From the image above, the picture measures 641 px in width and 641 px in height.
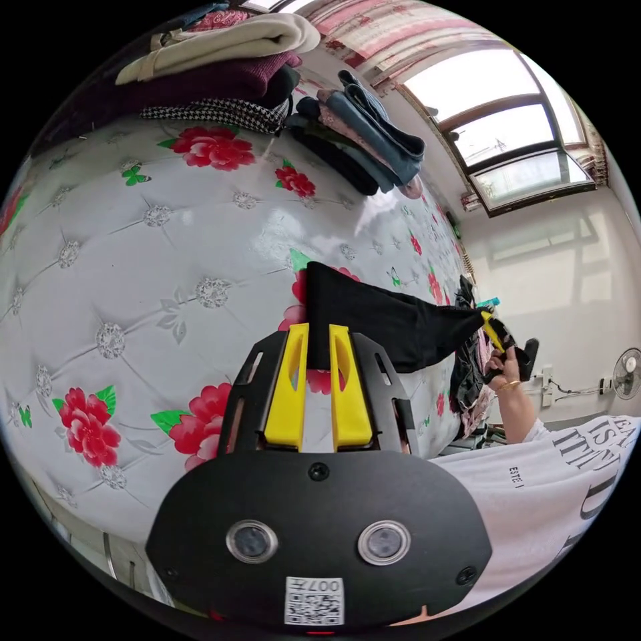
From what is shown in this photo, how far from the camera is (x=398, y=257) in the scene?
51.4 cm

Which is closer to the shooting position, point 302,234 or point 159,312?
point 159,312

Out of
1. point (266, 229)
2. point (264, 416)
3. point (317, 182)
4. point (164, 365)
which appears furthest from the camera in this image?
point (317, 182)

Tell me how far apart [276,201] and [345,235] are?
0.16 m

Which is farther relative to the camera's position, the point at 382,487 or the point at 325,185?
the point at 325,185

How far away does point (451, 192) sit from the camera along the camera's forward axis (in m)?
1.49

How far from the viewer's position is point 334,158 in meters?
0.38

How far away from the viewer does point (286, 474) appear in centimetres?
4.5

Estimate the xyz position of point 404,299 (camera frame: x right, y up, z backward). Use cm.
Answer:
(20.8, 6.7, -44.4)

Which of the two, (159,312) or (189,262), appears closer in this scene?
(159,312)

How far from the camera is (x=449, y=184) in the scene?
1.40 meters

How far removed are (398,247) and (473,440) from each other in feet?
6.17

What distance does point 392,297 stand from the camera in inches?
15.90

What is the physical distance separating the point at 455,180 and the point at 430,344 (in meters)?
2.13

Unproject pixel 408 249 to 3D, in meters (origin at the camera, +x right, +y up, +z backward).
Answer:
(0.299, 0.266, -0.583)

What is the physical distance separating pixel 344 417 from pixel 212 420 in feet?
0.60

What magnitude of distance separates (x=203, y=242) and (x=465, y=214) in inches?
107.77

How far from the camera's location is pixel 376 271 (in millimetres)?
417

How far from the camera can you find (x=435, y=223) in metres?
1.09

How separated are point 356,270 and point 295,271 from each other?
149 millimetres

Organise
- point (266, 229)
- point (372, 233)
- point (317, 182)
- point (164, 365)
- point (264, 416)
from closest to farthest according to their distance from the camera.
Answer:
1. point (264, 416)
2. point (164, 365)
3. point (266, 229)
4. point (317, 182)
5. point (372, 233)

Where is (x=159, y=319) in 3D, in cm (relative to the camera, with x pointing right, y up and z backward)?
(-17.5, 0.7, -15.7)

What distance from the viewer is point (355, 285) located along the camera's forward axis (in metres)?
0.34
